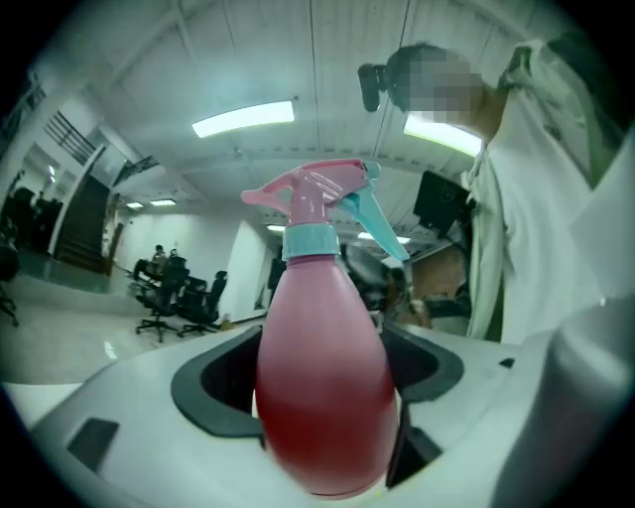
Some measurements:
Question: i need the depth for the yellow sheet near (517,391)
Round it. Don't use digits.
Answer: not in view

